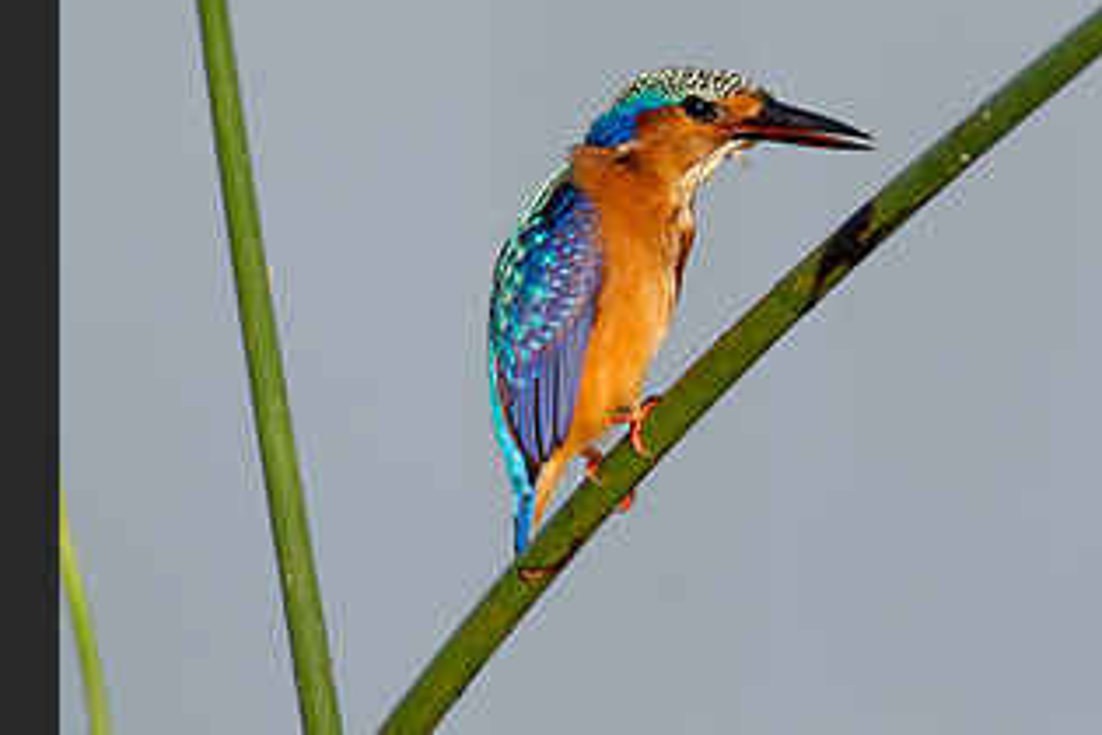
Q: More than 0.74 in wide: is that true of the kingfisher?
A: Yes
Q: Looking at this photo, what's the depth of the kingfisher in inches?
A: 21.8 in
